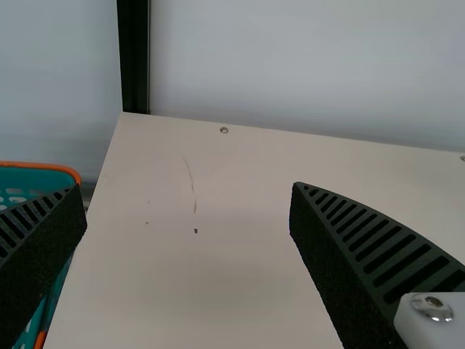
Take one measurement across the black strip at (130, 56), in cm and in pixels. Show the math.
Physical span ≈ 4.0 cm
Edges: (120, 56), (148, 56)
Span in the image = 148 − 120 = 28 px
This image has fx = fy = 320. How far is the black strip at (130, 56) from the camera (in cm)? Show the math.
Depth = focal length × physical span / span in the image = 320 × 4.0 / 28 = 45.7 cm
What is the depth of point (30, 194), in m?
0.496
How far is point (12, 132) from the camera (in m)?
0.594
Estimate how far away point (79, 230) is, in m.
0.125
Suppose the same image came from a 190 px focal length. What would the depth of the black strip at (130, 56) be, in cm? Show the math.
Depth = focal length × physical span / span in the image = 190 × 4.0 / 28 = 27.1 cm
